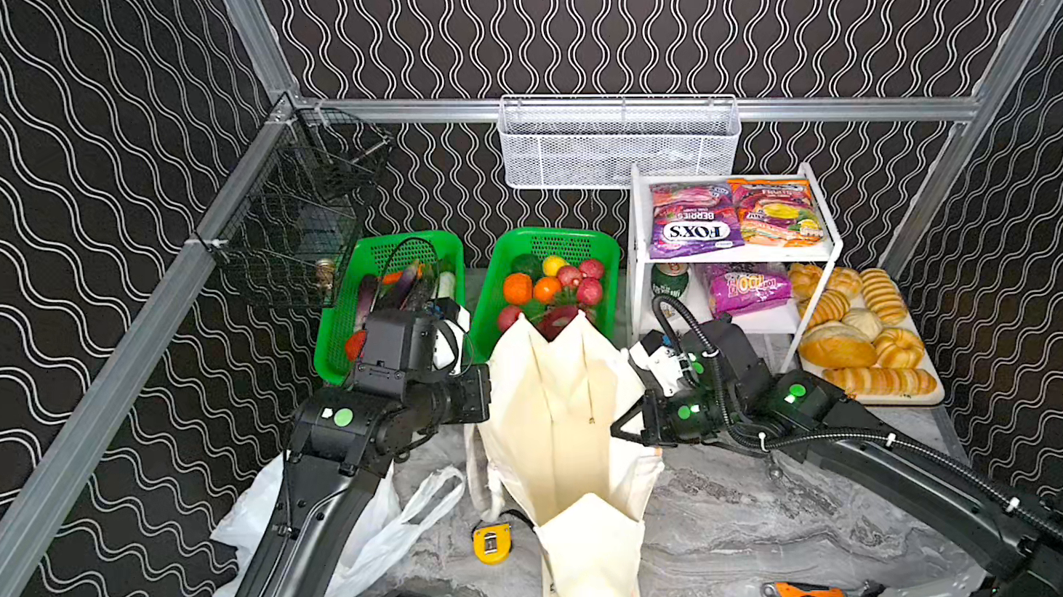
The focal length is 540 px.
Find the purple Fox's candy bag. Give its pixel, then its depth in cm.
(683, 218), 79.4 cm
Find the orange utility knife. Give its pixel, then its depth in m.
(790, 593), 0.804 m
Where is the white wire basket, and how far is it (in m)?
(568, 141), 1.037 m
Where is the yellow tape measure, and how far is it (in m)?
(493, 543), 0.839 m
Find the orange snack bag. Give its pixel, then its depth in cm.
(783, 213), 79.5 cm
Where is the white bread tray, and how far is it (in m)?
(932, 399), 1.013 m
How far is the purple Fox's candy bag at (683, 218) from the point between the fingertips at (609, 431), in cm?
32.6
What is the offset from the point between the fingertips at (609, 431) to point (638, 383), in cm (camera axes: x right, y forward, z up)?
3.7, -0.9, 6.5
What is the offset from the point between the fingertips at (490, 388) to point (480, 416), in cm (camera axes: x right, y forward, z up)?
1.0, -10.7, -2.0
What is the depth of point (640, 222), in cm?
80.0
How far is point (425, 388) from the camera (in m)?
0.566
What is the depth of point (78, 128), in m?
0.560
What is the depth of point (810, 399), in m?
0.537
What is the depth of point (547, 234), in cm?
117.4
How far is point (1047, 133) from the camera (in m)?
0.822
